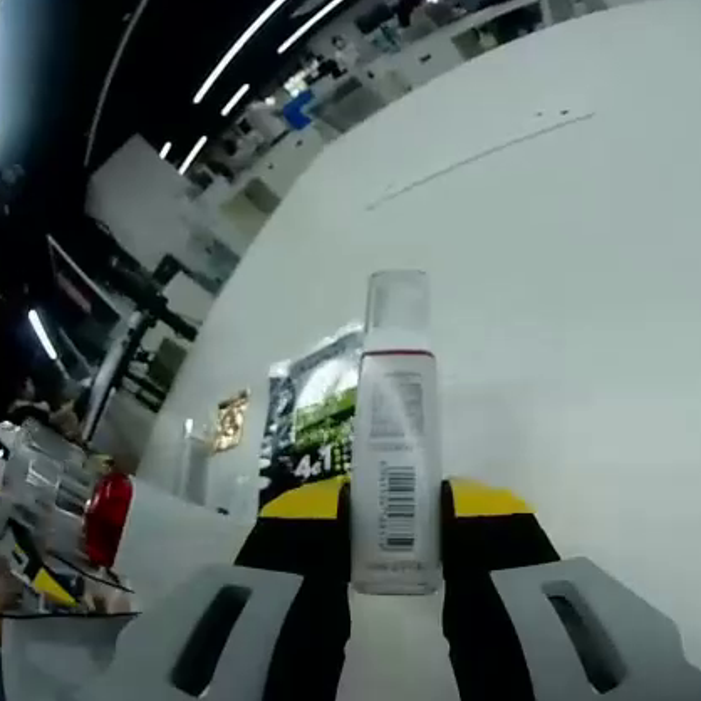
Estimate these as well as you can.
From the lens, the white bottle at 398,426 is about 107mm away.
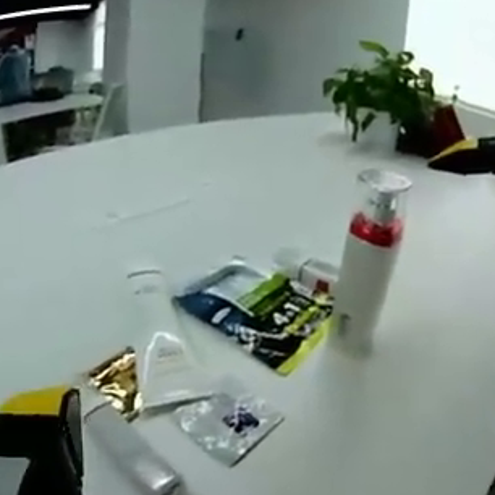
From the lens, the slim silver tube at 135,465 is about 167mm away.
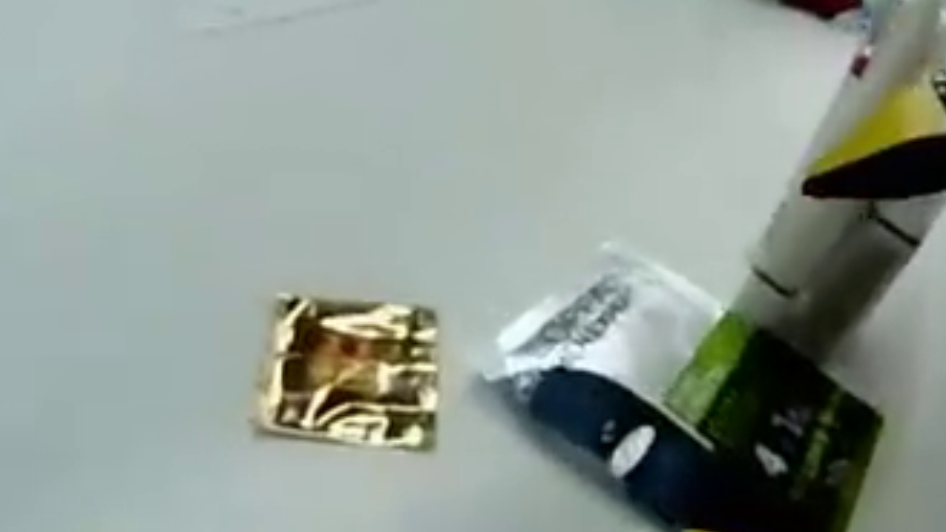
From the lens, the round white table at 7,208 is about 219mm away.
